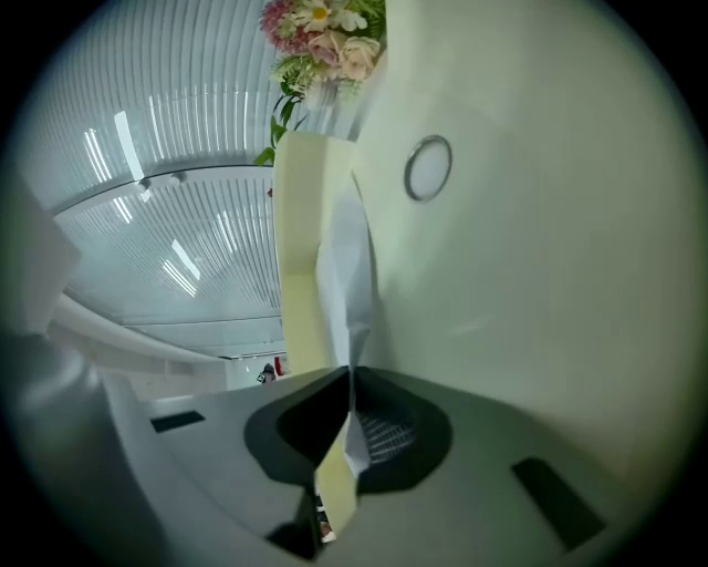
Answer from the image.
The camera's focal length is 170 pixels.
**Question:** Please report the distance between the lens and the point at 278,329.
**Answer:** 150.3 centimeters

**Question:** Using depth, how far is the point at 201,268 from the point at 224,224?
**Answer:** 27.8 centimeters

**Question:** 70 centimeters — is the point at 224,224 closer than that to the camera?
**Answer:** yes

